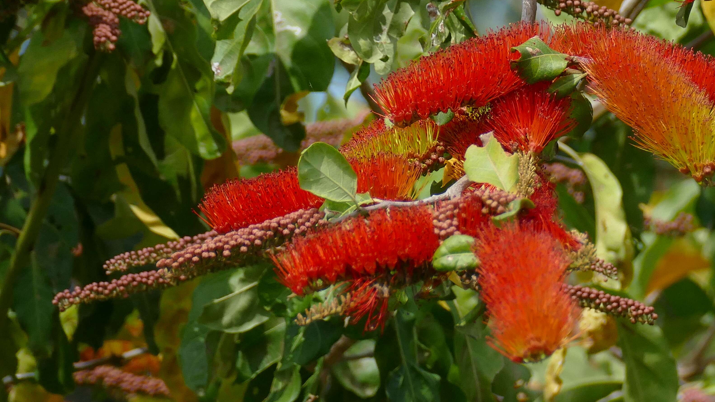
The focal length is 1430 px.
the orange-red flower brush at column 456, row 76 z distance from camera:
22.2 in
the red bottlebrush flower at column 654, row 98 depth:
21.1 in
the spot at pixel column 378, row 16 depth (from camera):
25.8 in
